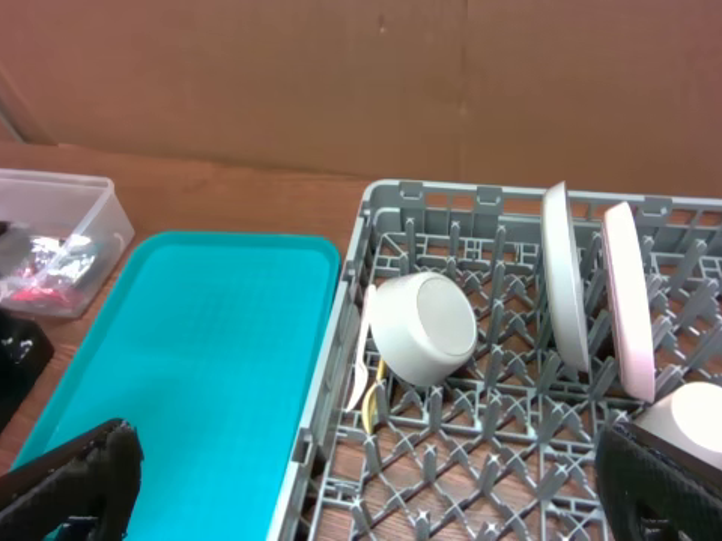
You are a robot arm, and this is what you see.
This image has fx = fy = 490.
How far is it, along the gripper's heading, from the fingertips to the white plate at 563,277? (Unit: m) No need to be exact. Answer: approximately 0.28 m
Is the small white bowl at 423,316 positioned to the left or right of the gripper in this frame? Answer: right
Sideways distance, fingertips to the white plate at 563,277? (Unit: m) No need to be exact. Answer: right 0.16 m
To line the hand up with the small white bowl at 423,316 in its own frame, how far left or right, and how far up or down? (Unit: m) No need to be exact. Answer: right 0.05 m; down 0.16 m
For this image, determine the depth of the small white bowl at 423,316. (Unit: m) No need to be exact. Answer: approximately 0.46 m
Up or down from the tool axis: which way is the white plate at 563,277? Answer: down
